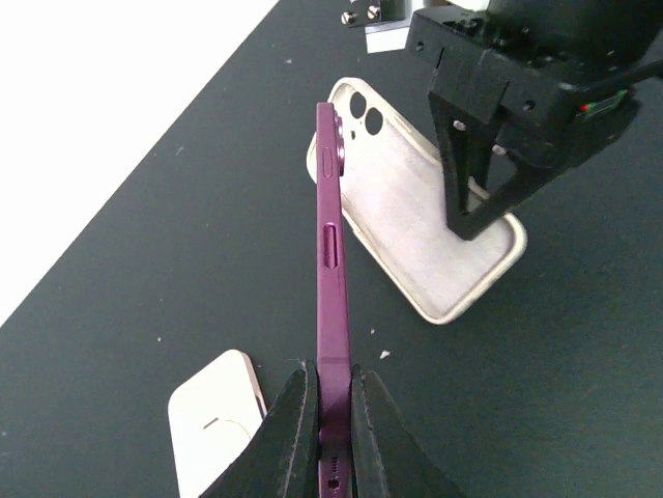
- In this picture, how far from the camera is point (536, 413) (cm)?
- 19.9 centimeters
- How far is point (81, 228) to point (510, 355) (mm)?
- 576 millimeters
